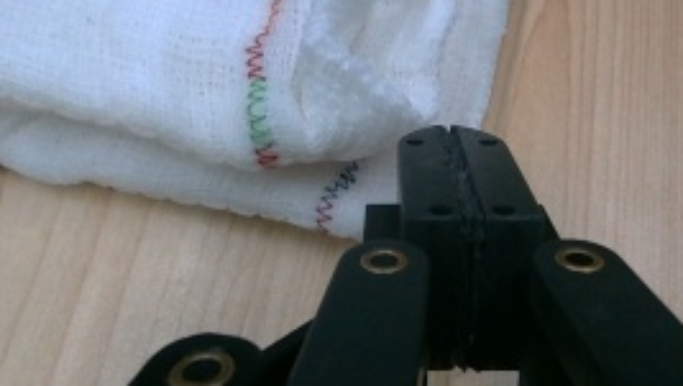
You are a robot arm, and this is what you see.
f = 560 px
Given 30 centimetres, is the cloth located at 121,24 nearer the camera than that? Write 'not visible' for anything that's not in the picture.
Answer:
Yep.
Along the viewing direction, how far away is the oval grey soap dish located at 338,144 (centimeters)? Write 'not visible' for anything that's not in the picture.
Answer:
not visible
